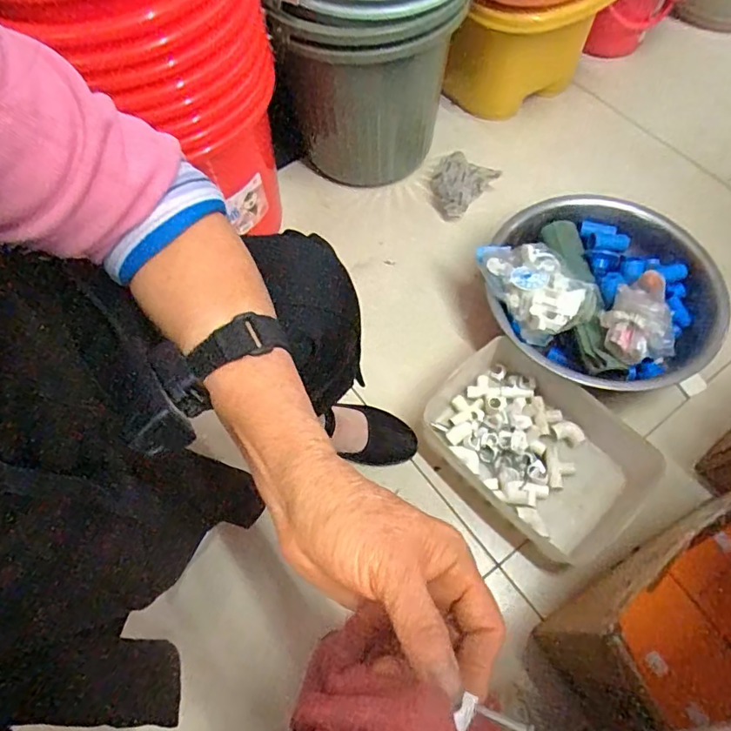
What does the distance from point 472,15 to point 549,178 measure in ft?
1.185

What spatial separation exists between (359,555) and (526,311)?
1.946 feet

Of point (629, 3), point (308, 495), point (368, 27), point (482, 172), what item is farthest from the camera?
point (629, 3)

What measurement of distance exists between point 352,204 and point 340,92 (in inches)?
8.84

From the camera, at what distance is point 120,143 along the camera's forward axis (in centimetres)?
27.8

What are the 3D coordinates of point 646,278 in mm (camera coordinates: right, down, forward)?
(427, -133, 792)

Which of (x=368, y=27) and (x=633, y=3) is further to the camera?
(x=633, y=3)

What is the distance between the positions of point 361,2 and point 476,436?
61.6 cm

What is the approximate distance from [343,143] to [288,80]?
0.139m

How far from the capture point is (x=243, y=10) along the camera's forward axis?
0.614 m

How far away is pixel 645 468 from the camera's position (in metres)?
0.717

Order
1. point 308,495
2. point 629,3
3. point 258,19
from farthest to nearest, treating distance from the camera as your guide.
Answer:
point 629,3 > point 258,19 > point 308,495

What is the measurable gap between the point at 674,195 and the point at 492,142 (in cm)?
39.6

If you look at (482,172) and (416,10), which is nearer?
(416,10)

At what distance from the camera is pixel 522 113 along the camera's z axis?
118.2 centimetres

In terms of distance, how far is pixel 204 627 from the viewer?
2.216ft

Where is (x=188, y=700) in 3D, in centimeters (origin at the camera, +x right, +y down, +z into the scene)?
(-21.4, 40.6, 63.1)

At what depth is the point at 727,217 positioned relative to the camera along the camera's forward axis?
1.063 meters

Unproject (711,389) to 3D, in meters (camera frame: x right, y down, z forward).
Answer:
(0.549, 0.038, 0.827)

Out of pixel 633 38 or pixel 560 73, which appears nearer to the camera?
pixel 560 73

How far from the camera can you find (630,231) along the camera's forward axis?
85.4 cm

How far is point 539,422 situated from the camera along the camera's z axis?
77.2 centimetres

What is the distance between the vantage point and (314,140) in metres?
0.974
